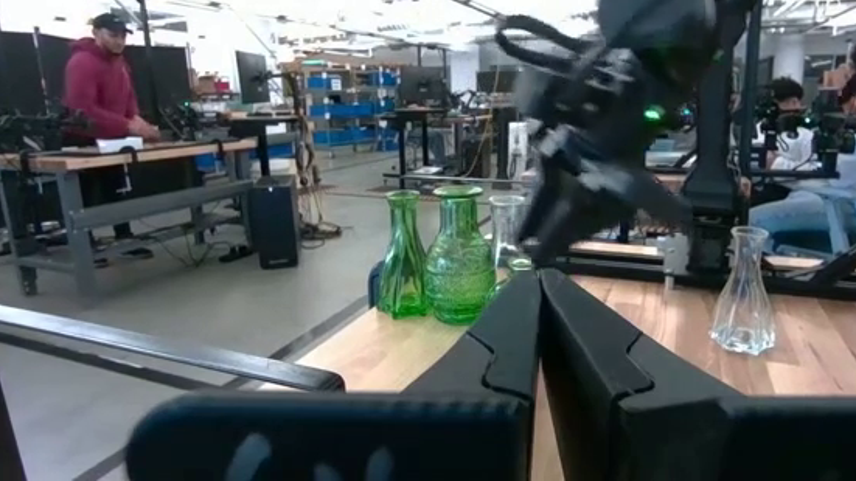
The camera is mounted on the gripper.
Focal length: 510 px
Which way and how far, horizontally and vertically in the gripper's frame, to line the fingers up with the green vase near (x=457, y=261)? You'd move 5.1 centimetres left and 16.8 centimetres down.
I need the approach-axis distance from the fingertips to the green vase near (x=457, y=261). It's 35.8 centimetres.
